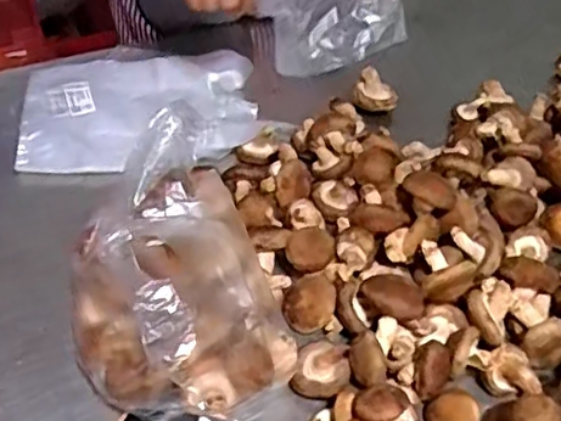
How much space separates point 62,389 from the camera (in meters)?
0.617

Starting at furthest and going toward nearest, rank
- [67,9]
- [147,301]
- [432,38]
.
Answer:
1. [67,9]
2. [432,38]
3. [147,301]

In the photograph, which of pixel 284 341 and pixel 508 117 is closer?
pixel 284 341

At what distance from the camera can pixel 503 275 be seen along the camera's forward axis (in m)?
0.672

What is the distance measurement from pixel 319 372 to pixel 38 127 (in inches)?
18.02

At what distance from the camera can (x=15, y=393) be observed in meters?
0.613

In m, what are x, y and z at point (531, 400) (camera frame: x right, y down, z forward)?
(0.195, 0.148, 0.557)

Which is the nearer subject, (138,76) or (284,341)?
(284,341)

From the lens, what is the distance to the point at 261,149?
0.839 metres

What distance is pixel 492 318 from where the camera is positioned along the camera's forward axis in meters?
0.643

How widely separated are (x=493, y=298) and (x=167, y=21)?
26.22 inches

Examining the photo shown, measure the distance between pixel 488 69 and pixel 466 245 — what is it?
0.497 metres

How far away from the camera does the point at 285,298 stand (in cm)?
68.1

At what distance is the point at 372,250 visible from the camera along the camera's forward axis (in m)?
0.692

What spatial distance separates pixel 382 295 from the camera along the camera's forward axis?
61.7 centimetres

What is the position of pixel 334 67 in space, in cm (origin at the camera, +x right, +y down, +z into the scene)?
(6.9, -18.6, 92.1)

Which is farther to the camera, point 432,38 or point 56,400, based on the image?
point 432,38

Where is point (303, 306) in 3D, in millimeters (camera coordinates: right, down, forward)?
(21, 89, 657)

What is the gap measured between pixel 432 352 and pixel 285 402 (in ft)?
0.452

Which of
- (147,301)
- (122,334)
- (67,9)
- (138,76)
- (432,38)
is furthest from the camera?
(67,9)

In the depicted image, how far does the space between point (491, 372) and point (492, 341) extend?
0.028 m

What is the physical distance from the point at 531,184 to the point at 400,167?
0.137 m

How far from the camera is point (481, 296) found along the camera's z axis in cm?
64.4
